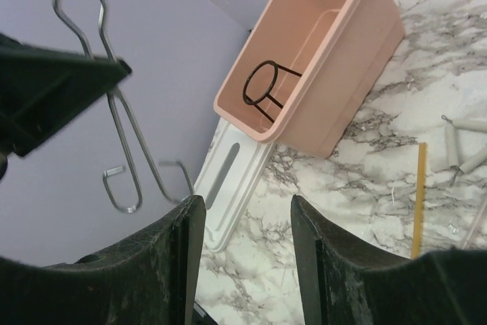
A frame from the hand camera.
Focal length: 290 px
Compared with the amber rubber tube at 417,223, the pink plastic tub at 332,38 sits to the left in the photo.
The vertical direction in the picture that takes the pink plastic tub at 332,38 to the amber rubber tube at 417,223 is down.
